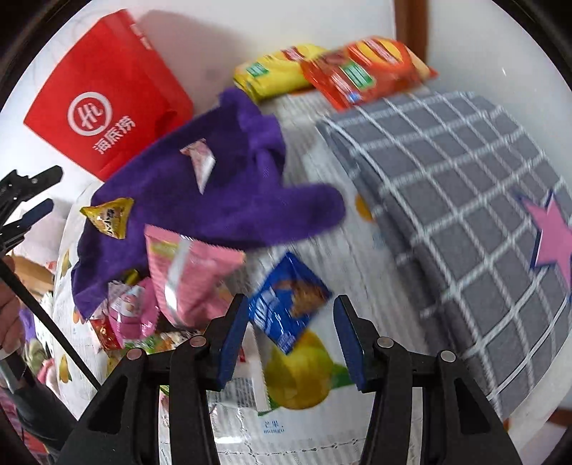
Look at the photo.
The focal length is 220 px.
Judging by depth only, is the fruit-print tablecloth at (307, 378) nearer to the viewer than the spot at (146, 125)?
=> Yes.
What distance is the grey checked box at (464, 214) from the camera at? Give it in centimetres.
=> 12.3 centimetres.
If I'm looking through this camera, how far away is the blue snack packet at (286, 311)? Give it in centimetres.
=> 14.4 centimetres.
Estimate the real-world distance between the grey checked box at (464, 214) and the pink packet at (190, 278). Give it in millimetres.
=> 204 millimetres.
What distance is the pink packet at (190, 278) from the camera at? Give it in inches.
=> 5.5 inches.
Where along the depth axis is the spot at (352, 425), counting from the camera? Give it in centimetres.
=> 11.1 centimetres.
